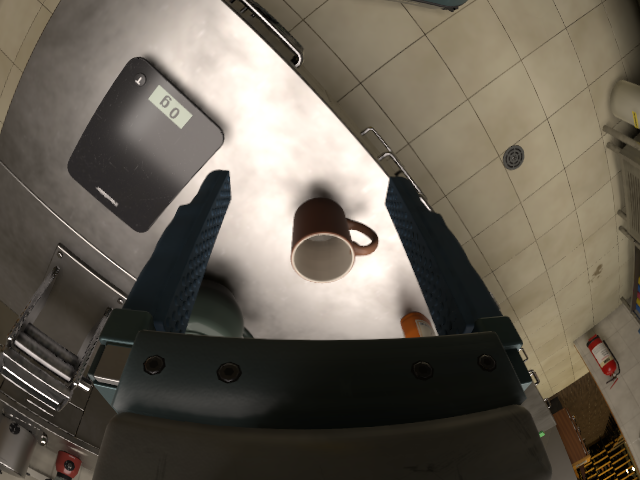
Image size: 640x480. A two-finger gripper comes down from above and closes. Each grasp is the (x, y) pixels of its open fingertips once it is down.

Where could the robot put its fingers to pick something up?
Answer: [[286, 247], [355, 241]]

